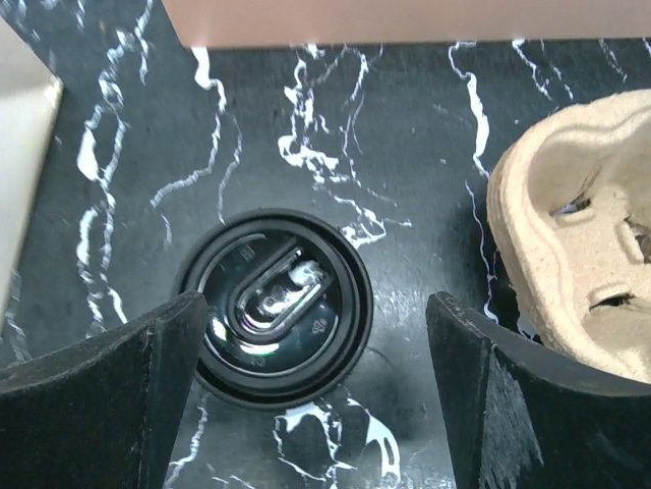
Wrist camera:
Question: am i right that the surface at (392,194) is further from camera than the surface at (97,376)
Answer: Yes

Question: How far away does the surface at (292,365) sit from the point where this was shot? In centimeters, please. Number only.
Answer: 18.1

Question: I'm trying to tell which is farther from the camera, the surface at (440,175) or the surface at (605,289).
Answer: surface at (440,175)

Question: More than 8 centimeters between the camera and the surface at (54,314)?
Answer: Yes

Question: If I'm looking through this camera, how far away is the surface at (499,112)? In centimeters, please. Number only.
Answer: 22.9

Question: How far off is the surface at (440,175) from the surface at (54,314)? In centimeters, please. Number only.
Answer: 19.3

